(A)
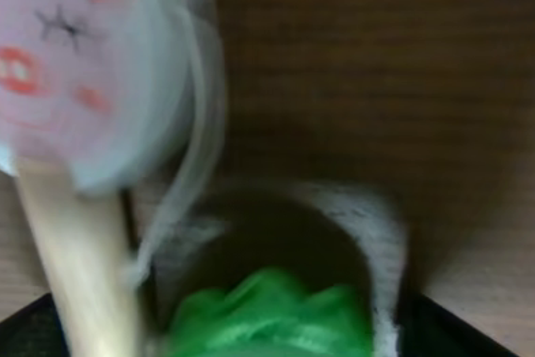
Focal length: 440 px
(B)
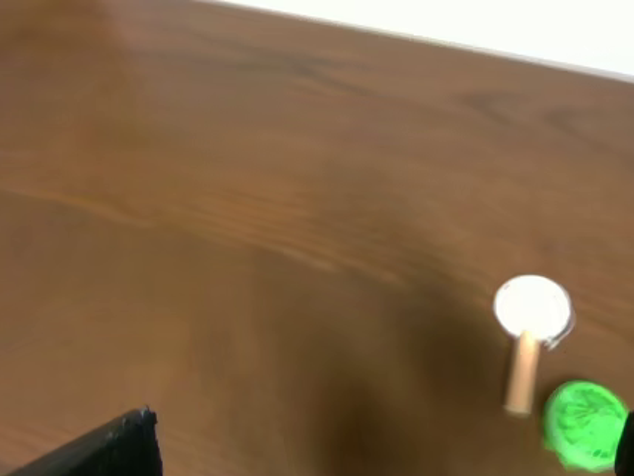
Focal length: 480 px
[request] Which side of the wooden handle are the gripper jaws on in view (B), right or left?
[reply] left
